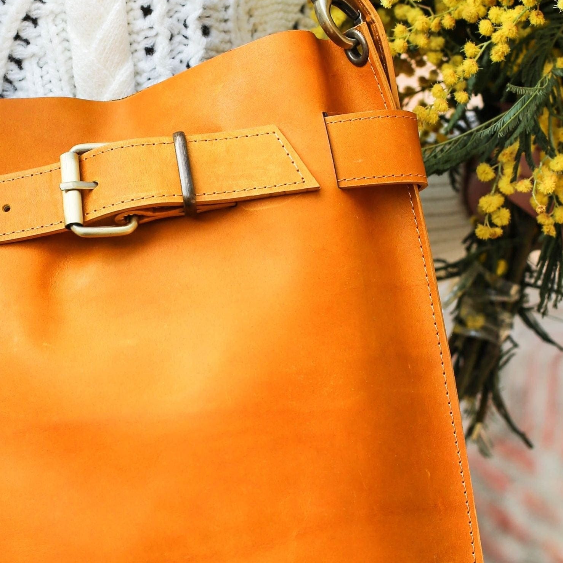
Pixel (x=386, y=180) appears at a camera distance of 64.5 cm.
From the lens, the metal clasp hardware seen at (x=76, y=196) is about 63.3 cm away.
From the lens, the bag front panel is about 62.2 cm away.
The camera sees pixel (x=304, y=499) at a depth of 62.3 cm.
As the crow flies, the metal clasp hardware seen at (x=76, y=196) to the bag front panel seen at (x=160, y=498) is 12.7 cm.
